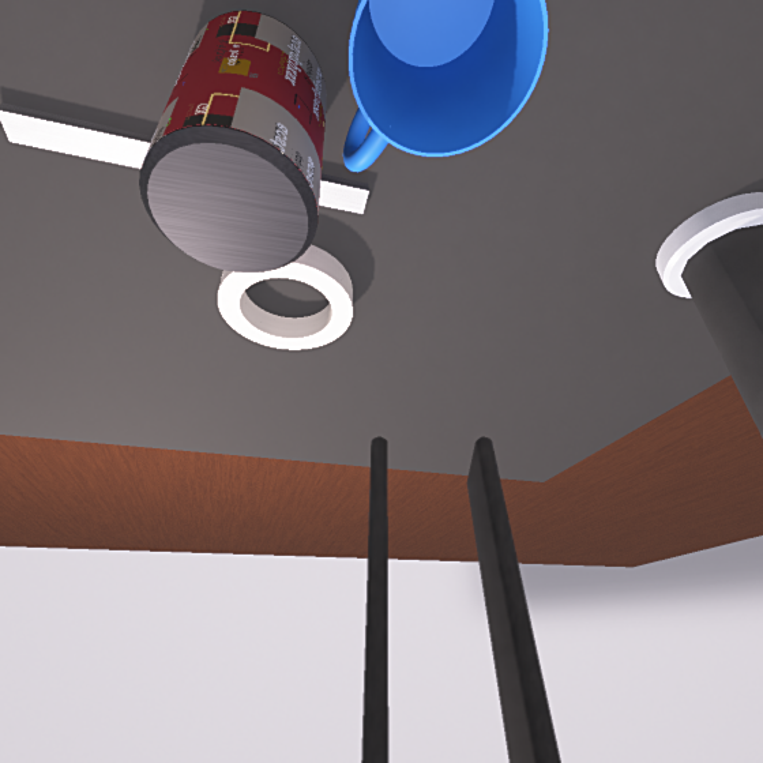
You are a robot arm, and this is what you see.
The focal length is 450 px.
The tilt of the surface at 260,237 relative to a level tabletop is 0 degrees.
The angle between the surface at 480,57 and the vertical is 7 degrees.
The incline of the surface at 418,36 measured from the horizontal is 0 degrees.
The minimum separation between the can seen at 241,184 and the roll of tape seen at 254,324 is 6.9 cm.
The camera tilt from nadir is 58 degrees.
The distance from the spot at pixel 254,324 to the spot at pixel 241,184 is 22.1 cm.
